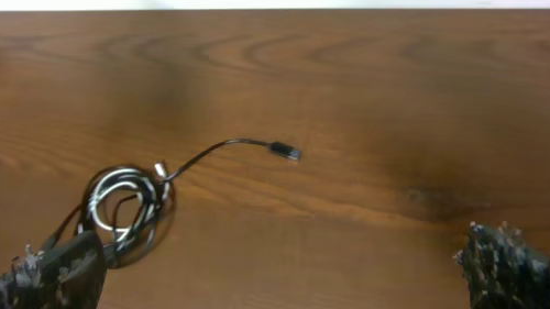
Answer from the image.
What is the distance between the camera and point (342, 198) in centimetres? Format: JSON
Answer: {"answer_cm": 41.2}
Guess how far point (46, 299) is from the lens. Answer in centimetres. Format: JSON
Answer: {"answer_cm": 7.3}
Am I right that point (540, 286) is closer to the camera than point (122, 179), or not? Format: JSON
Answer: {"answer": true}
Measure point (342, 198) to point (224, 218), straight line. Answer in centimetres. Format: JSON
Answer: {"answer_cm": 14.0}
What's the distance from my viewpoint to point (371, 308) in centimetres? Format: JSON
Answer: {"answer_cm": 35.3}
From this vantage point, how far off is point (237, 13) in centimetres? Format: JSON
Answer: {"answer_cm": 61.2}
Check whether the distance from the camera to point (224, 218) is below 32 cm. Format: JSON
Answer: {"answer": false}
